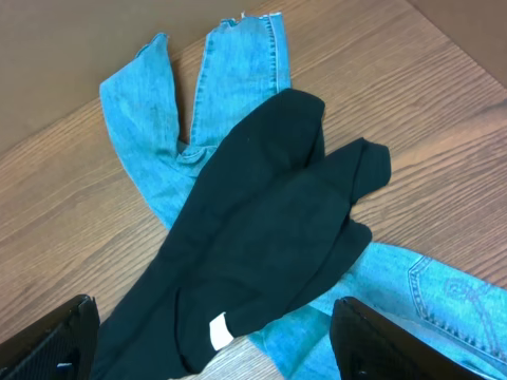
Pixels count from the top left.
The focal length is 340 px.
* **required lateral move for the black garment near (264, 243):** right
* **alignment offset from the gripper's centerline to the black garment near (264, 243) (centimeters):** 6.0 to the right, 16.4 down
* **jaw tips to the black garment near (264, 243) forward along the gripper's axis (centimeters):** 28.2
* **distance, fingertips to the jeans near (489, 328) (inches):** 17.0
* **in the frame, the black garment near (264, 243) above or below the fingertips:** above
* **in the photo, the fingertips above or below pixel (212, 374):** above
